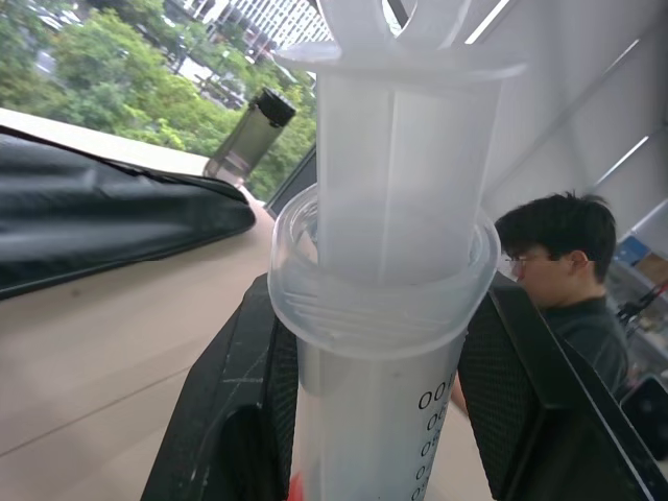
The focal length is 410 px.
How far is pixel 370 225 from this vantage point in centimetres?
6.8

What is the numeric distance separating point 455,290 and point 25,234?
0.346 metres

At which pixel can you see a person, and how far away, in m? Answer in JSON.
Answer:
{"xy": [570, 271], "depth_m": 0.868}

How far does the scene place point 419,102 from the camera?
6.1 centimetres

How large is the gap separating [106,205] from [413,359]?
1.299 feet

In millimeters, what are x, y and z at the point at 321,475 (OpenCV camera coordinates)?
(-3, 50, 95)

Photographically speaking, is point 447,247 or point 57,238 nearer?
point 447,247

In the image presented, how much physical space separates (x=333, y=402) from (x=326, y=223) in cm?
3.5

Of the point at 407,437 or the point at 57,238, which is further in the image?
the point at 57,238

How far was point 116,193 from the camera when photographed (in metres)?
0.405

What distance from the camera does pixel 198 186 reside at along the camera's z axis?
525 millimetres

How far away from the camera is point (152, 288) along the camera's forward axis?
1.270 ft

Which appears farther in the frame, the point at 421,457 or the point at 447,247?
the point at 421,457

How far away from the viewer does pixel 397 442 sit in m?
0.084

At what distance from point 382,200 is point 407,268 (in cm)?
1.2

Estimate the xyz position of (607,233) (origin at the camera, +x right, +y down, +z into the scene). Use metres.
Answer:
(0.566, -0.049, 0.865)

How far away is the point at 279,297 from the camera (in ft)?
0.234

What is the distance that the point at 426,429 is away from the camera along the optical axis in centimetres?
8.6
